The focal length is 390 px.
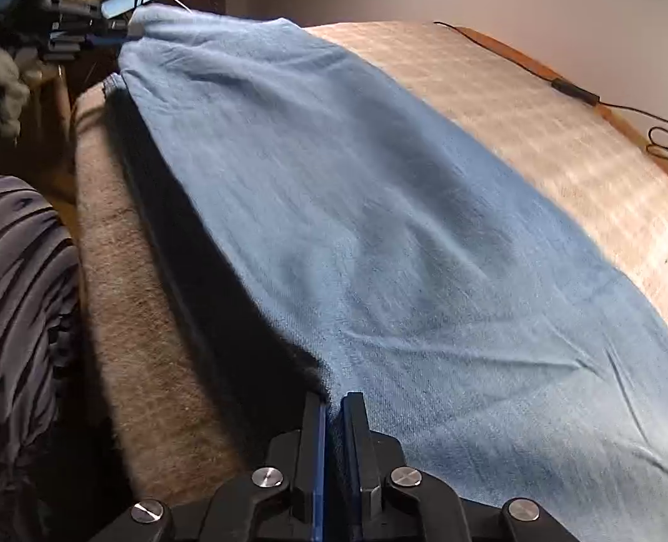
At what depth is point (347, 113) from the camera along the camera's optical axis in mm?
252

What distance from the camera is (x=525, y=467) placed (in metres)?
0.12

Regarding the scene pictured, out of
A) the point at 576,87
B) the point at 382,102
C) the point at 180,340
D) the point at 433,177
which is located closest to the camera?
the point at 180,340

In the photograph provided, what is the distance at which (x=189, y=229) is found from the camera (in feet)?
0.62

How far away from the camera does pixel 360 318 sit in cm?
15.4

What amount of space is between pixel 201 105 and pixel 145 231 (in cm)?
10.7

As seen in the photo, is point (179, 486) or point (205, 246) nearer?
point (179, 486)

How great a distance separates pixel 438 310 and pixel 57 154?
1178mm

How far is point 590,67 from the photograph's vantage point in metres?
0.40

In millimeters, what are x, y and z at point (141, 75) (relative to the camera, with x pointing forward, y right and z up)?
(279, -167, 175)

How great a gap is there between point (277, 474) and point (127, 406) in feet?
0.38

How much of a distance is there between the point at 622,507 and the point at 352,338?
146mm

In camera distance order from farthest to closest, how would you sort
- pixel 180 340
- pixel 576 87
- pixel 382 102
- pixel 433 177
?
pixel 576 87 > pixel 382 102 > pixel 433 177 > pixel 180 340

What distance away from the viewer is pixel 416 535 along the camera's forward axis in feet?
0.21

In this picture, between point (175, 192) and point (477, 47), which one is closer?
point (175, 192)

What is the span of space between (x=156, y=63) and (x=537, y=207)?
33.7 cm

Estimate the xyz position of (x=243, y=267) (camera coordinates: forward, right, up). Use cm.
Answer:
(16.4, -3.9, 0.2)

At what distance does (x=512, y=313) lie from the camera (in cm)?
16.3

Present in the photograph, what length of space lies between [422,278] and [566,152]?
0.23 metres

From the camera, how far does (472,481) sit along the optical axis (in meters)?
0.12

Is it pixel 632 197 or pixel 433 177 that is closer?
pixel 433 177

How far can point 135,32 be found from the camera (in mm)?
300

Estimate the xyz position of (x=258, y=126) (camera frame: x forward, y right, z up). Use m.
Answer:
(0.239, -0.049, 0.096)
